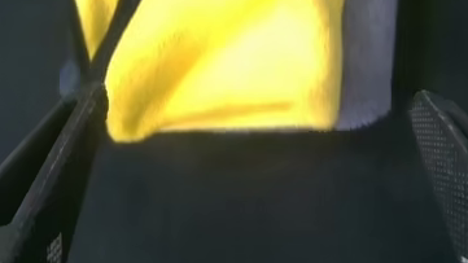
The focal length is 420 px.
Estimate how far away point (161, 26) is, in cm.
21.0
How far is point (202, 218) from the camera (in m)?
0.310
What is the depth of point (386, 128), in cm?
25.3
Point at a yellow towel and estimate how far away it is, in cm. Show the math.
Pixel: (226, 25)
Opposite edges: (135, 12), (341, 12)
Apparent size = 341 - 135 = 206 px
Actual size: about 10.3 cm
Distance from the camera = focal length * actual size / apparent size = 420 * 10.3 / 206 = 21.0 cm
